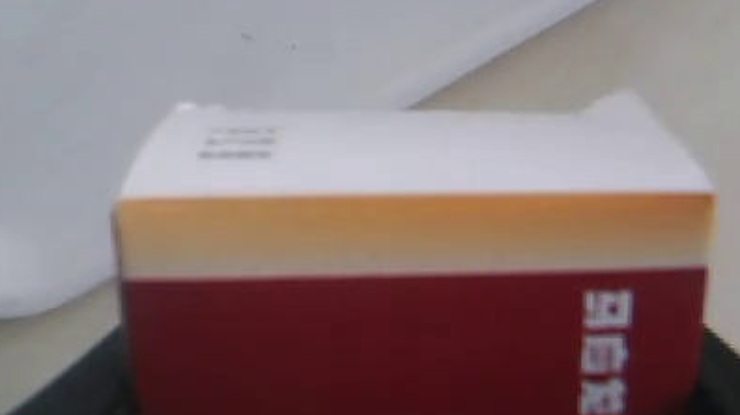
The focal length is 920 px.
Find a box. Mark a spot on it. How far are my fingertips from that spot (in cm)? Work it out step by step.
Where the fingertips would meet: at (429, 362), depth ≈ 12.0 cm
Box: at (412, 348), depth ≈ 9.0 cm
Ahead = object depth - fingertip depth = 9.0 - 12.0 = -3.0 cm
Right of the fingertips ≈ -0.2 cm
Down from the fingertips ≈ -0.9 cm
Straight-line distance = √(ahead² + right² + down²) = √((-3.0)² + (-0.2)² + (-0.9)²) = 3.1 cm
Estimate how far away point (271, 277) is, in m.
0.087
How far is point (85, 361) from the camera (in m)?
0.095
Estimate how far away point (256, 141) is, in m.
0.101
